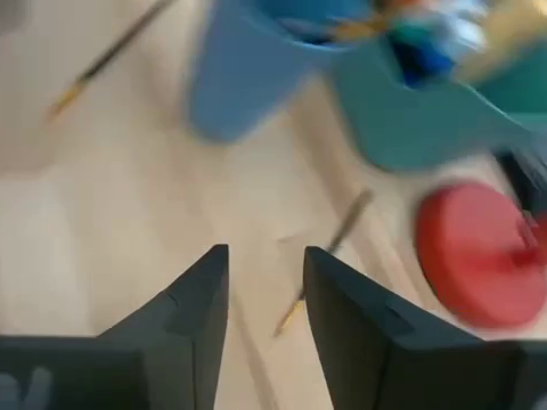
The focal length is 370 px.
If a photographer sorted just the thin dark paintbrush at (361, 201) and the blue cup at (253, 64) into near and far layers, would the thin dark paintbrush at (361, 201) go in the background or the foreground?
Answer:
the background
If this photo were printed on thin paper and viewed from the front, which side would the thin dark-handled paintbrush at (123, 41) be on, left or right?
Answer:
left
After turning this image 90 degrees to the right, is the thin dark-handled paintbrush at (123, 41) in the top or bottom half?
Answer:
top
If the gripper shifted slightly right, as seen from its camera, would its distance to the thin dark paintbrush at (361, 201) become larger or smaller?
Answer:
smaller
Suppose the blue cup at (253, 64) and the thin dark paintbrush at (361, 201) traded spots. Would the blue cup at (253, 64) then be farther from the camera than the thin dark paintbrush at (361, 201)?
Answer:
yes
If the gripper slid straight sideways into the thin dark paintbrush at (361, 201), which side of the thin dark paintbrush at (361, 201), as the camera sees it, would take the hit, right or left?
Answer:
left
